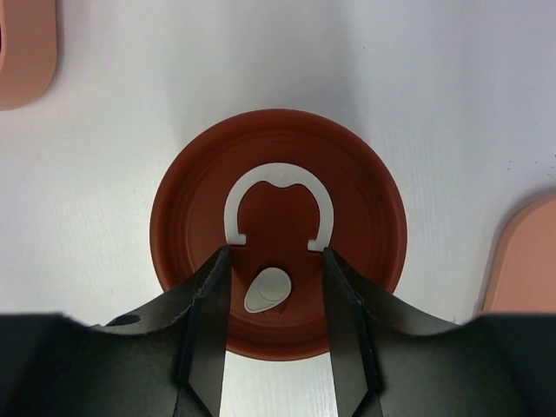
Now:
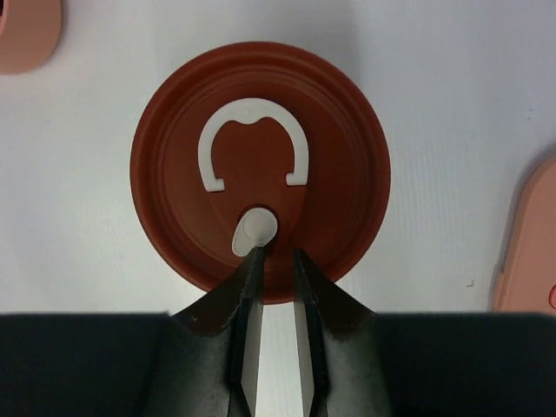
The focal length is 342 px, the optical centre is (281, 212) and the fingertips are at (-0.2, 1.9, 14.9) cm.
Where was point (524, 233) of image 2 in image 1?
[503, 274]
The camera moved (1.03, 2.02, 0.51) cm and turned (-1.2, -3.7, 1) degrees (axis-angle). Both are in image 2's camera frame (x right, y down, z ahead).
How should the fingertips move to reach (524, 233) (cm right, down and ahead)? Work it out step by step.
Same point in image 1: (503, 274)
Lens distortion: small
Corrected for the turn = (503, 274) rotated by (1.2, 3.7, -1) degrees = (536, 265)
Parallax in y = 265 - 233 = 32 px
Pixels from centre = 265 - 212 = 53 px
Depth = (focal length · move down - pixels from centre · move ahead) / parallax = (342 · 2.02 - 53 · 0.51) / 32 = (690.84 - 27.03) / 32 = 663.81 / 32 = 20.7 cm
Right of the camera ≈ 14.9 cm
Down from the camera ≈ 1.3 cm
From the fingertips = (right, down, depth) - fingertips = (14.9, 1.3, 20.7) - (-0.2, 1.9, 14.9) = (15.1, -0.6, 5.8) cm
Is that point where the fingertips would close? no
